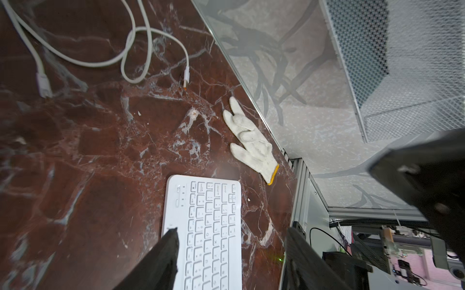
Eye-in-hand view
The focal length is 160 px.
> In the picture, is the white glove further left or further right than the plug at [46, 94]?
Right
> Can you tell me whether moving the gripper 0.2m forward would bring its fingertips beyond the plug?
Yes
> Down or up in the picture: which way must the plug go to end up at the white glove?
Down
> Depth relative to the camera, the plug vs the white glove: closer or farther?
Closer
